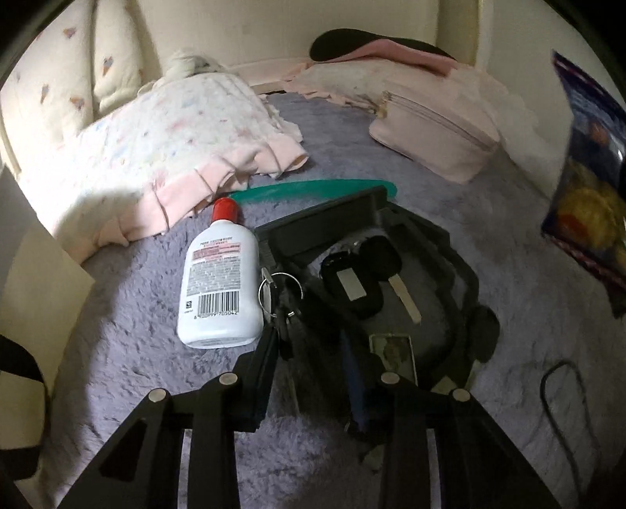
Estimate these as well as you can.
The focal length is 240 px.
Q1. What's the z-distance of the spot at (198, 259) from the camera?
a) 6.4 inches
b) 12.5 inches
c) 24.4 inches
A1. a

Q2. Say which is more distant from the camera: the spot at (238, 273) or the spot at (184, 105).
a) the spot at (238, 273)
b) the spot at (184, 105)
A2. b

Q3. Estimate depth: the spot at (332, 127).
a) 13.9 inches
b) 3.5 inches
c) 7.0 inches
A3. a

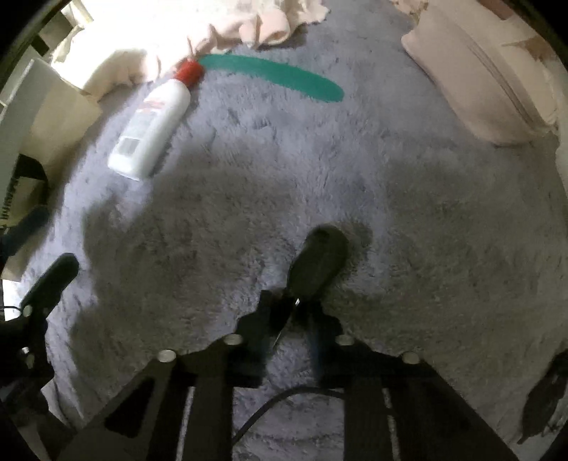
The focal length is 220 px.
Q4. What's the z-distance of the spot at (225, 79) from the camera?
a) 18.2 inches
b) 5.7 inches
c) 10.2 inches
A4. b

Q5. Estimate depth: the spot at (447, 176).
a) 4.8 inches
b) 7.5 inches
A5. a

